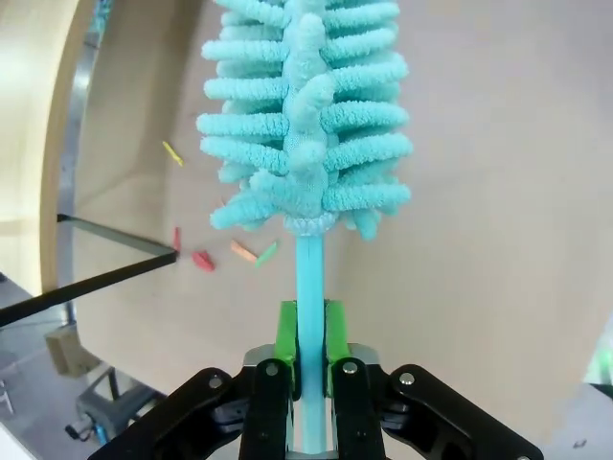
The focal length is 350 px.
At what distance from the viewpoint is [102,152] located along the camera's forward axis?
341 millimetres

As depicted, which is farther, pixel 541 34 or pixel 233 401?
pixel 541 34

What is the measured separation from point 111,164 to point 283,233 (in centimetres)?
21.5

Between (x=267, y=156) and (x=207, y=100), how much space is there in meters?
0.239

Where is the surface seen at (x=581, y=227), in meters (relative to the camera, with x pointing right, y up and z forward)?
(0.238, 0.007, 0.235)

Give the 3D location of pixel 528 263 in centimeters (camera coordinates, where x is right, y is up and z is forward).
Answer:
(18.7, -2.4, 25.3)

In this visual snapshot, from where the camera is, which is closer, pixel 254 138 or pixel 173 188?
pixel 254 138

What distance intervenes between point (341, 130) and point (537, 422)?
359mm

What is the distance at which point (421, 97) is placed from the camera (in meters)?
0.256

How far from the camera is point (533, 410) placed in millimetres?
267

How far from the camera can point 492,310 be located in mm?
266

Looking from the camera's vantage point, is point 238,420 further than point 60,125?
No

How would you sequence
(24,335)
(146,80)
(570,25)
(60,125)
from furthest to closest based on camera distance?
(24,335) → (146,80) → (570,25) → (60,125)

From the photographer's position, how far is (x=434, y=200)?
0.874 ft

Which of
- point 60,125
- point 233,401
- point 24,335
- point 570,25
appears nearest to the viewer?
point 233,401

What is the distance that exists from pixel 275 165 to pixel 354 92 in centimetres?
3.5

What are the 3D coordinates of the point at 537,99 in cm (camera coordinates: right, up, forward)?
(19.3, 11.4, 23.0)

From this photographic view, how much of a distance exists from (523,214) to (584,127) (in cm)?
10.1

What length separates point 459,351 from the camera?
0.914 ft

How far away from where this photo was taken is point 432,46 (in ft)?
0.807

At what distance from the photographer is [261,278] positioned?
1.025ft

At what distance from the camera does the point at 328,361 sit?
122 mm

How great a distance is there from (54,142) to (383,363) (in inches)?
12.25
